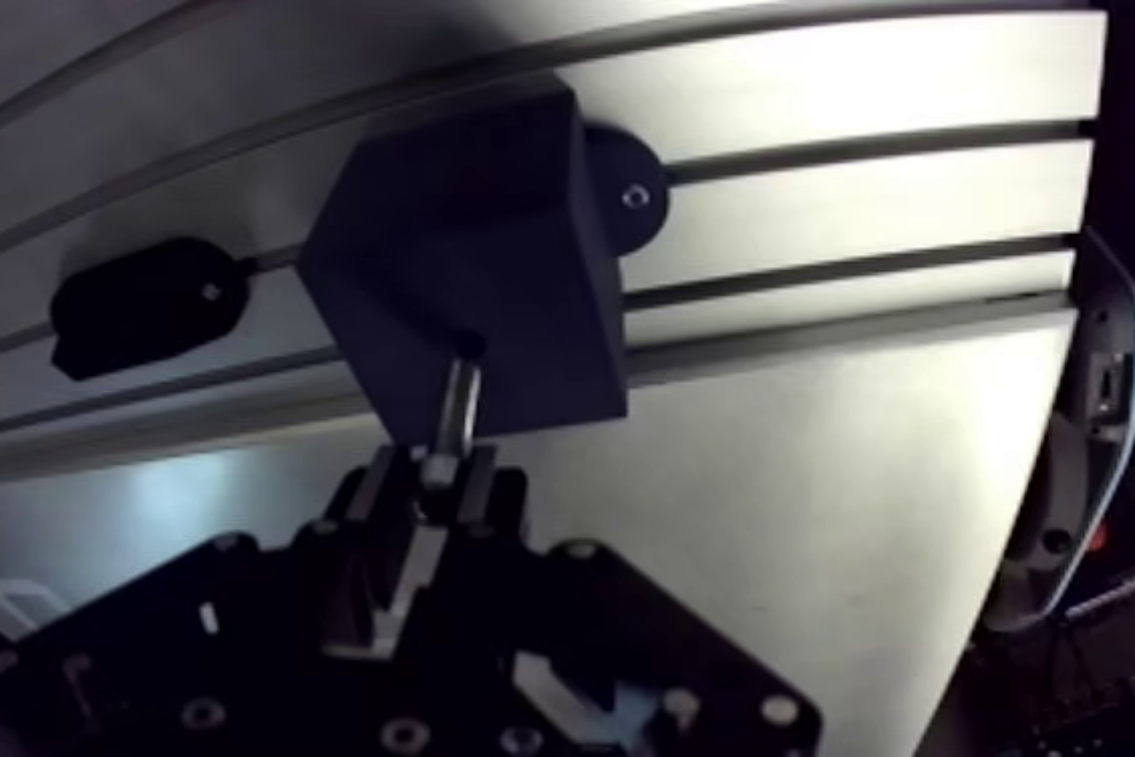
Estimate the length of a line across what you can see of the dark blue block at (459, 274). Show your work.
Actual size ≈ 9.8 cm
Endpoints: (423, 127), (499, 432)
Size in pixels = √((499 − 423)² + (432 − 127)²) = 314 px
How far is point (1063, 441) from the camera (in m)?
0.32
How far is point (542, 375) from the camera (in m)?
0.22
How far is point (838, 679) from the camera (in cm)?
49.6
